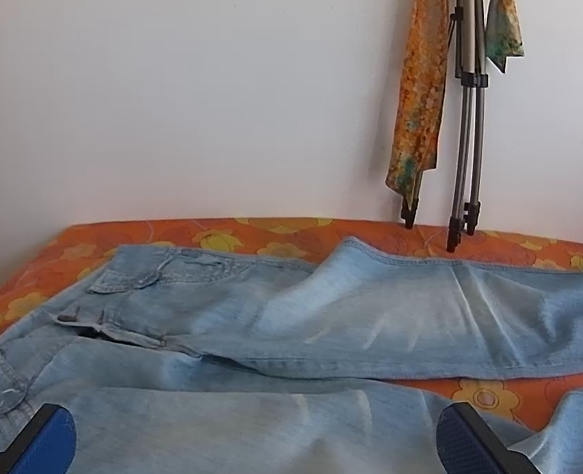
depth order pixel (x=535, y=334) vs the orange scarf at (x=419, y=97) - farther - The orange scarf at (x=419, y=97)
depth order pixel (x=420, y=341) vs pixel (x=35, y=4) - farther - Pixel (x=35, y=4)
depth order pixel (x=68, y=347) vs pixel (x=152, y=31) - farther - Pixel (x=152, y=31)
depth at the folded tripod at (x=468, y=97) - 20 in
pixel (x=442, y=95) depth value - 21 in
